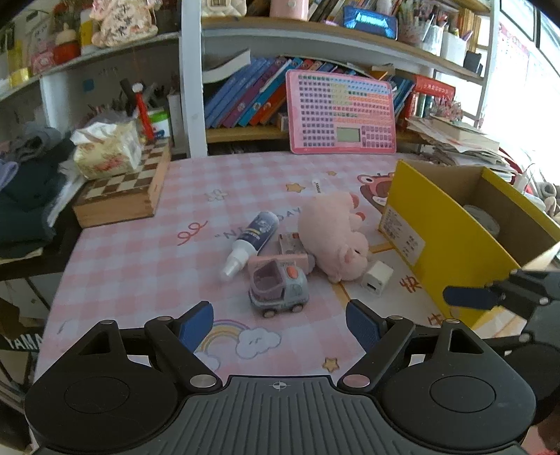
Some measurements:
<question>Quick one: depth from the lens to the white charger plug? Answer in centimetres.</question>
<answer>About 27.4 centimeters.</answer>
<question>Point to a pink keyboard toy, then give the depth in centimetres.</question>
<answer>(341, 112), 58.8 centimeters</answer>
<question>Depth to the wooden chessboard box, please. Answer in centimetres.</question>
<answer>About 34.7 centimeters.</answer>
